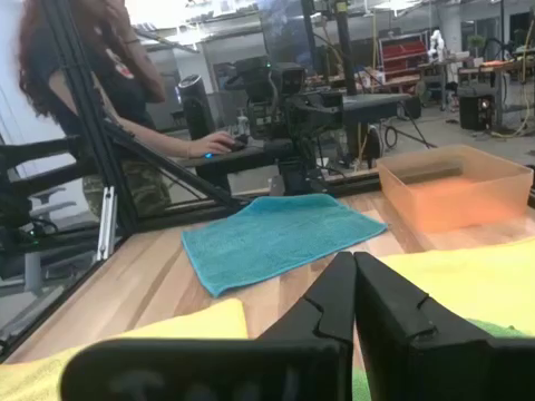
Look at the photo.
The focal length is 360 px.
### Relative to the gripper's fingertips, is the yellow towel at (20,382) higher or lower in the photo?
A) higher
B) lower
B

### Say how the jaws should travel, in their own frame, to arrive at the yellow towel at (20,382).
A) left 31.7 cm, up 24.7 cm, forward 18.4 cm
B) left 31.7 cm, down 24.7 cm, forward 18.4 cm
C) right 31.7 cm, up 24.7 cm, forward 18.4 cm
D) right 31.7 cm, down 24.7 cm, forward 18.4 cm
B

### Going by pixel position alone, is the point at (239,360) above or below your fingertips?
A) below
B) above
A

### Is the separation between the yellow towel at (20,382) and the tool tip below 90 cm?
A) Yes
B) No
A

